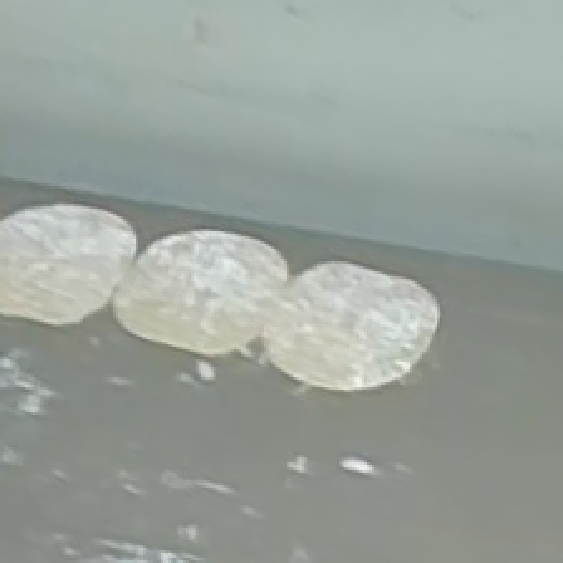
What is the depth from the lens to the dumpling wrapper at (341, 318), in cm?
71.4
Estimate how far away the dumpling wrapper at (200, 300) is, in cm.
73.2
